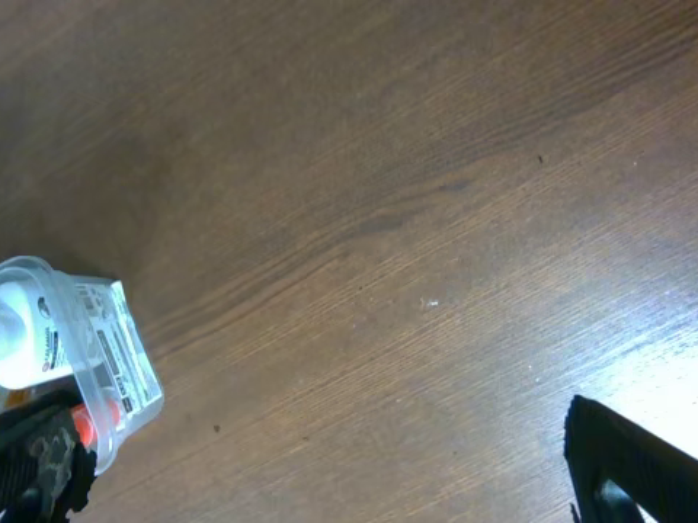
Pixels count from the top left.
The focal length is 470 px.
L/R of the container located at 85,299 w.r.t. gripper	Left.
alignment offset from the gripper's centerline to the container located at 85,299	5.6 inches to the left, 3.1 inches down.
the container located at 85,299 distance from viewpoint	11.9 inches.
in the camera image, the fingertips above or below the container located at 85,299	Below.
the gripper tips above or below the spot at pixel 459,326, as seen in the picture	Below.
